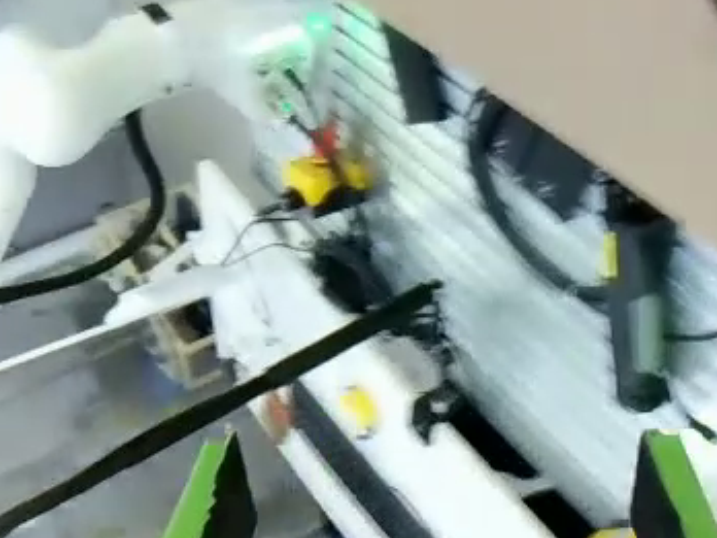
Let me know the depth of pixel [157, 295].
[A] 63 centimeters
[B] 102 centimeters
B

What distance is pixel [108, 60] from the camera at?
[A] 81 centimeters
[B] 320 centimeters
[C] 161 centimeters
A

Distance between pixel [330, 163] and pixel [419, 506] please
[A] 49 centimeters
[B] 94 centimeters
A

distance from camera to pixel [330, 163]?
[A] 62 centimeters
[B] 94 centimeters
B

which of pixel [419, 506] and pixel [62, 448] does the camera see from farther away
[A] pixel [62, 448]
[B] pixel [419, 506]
A

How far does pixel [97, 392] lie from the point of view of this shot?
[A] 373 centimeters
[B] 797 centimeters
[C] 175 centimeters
A

